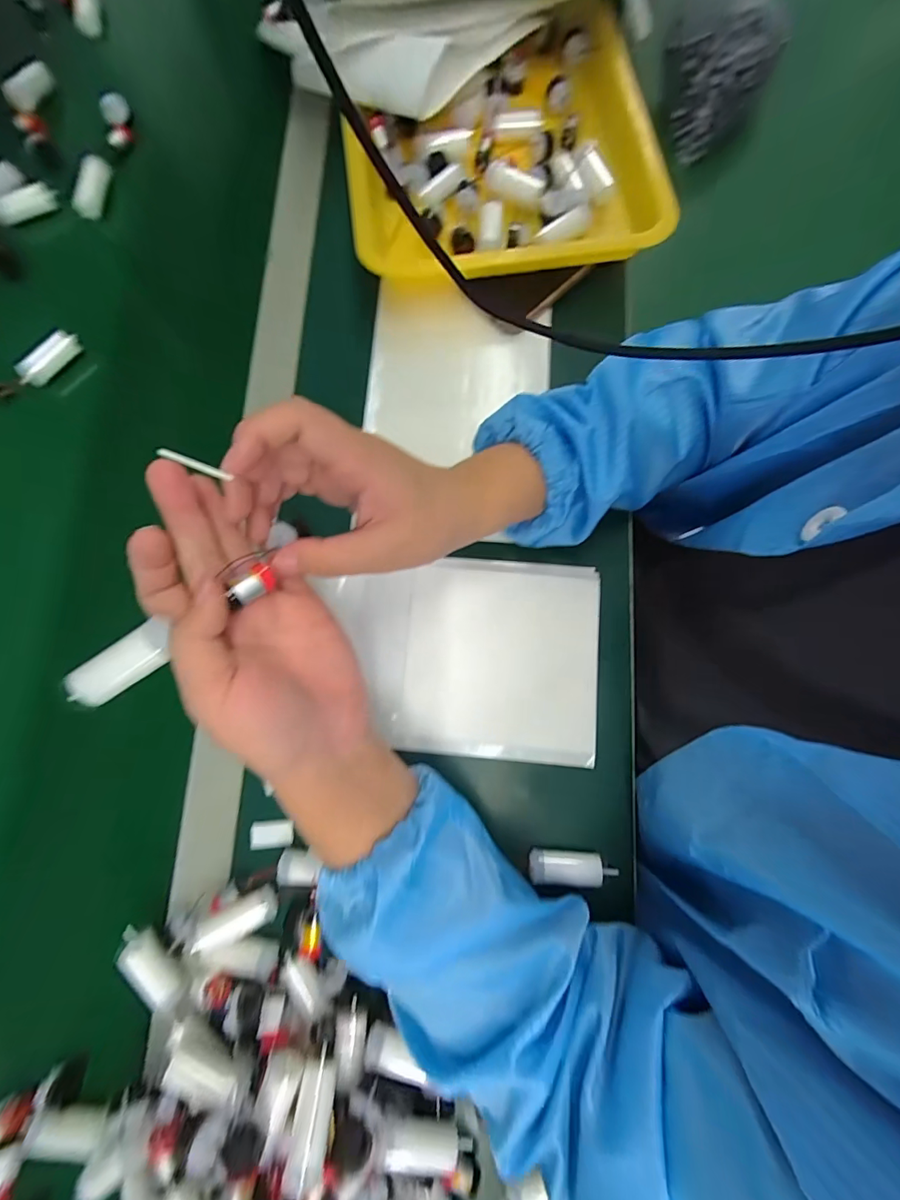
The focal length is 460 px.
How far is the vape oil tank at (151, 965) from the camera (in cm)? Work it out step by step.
Edges: (122, 934), (178, 1005)
Physical size ≈ 5.9 cm
Size in pixels = √((178 − 122)² + (1005 − 934)²) = 90 px
Distance = focal length × physical size / size in pixels = 460 × 5.9 / 90 = 30.2 cm
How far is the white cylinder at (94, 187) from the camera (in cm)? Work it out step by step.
Edges: (100, 155), (83, 219)
Physical size ≈ 6.3 cm
Size in pixels = √((100 − 83)² + (219 − 155)²) = 66 px
Distance = focal length × physical size / size in pixels = 460 × 6.3 / 66 = 43.9 cm
